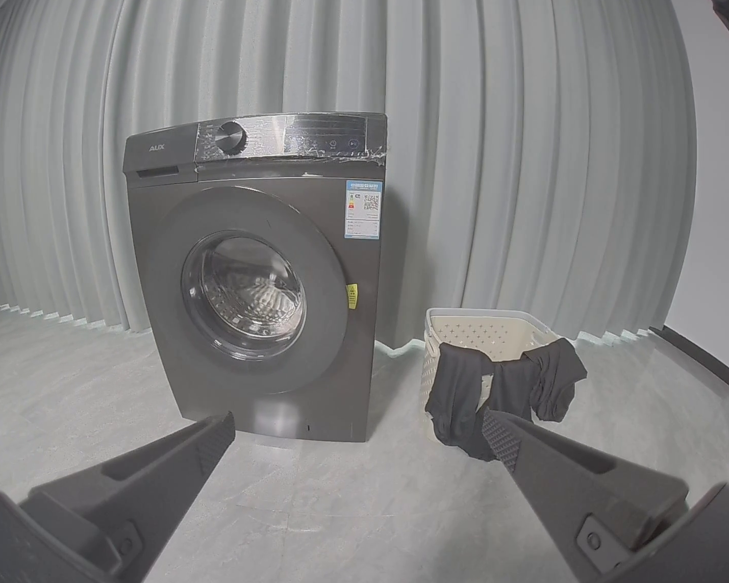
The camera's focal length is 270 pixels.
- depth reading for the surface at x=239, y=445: 26.4 in.
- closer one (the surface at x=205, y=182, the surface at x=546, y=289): The surface at x=205, y=182.
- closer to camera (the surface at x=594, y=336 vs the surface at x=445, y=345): The surface at x=445, y=345.
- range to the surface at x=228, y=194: 17.1 in.
